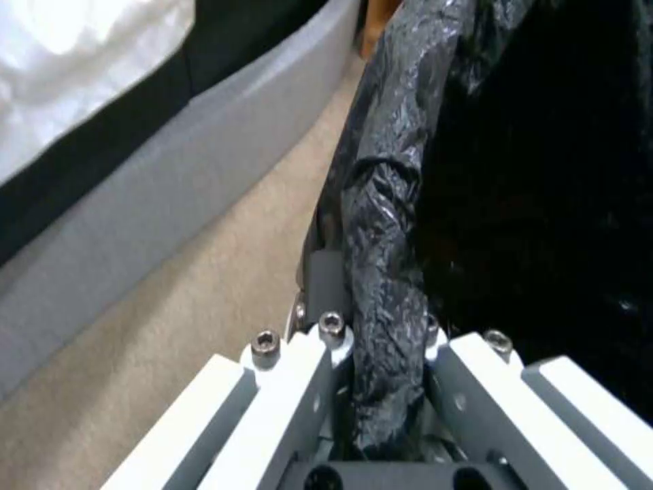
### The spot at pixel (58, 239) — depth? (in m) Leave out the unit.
0.422

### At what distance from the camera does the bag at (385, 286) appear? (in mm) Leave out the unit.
97

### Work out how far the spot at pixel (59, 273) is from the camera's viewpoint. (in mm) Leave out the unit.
443

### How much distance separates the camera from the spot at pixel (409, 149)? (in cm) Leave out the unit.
10.9

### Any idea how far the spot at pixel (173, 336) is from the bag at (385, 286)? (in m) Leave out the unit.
0.526

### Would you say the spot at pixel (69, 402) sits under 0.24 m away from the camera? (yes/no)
no

